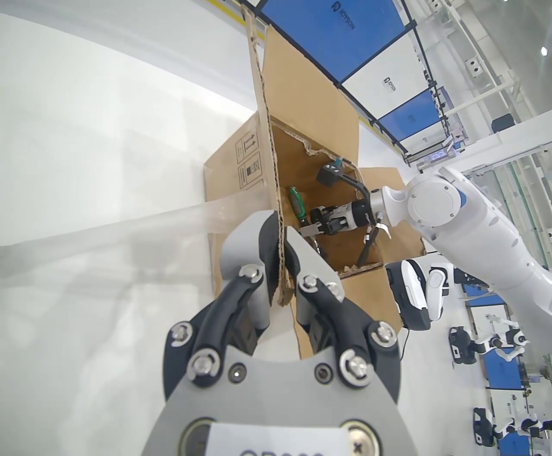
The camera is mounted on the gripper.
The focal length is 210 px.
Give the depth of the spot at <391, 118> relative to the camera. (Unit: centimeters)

Its depth is about 375.9 cm.

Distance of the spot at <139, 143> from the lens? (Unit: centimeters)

Its depth is about 31.1 cm.

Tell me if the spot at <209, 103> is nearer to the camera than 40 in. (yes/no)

Yes

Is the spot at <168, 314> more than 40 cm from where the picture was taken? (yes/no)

No

